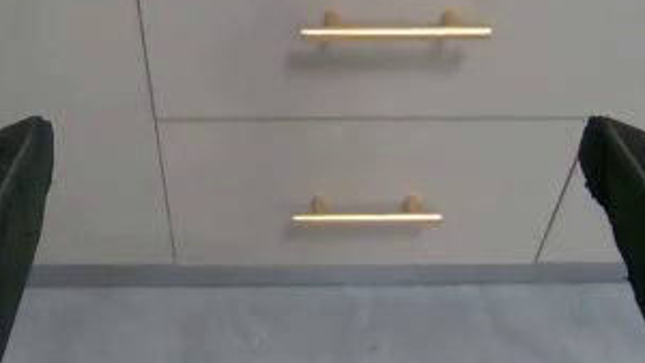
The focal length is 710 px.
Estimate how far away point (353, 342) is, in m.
0.76
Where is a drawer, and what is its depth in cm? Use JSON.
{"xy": [484, 166], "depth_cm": 70.3}
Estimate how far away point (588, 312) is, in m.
0.78
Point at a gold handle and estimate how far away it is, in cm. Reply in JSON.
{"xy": [452, 31], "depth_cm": 57.0}
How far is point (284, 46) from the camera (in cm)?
59.1
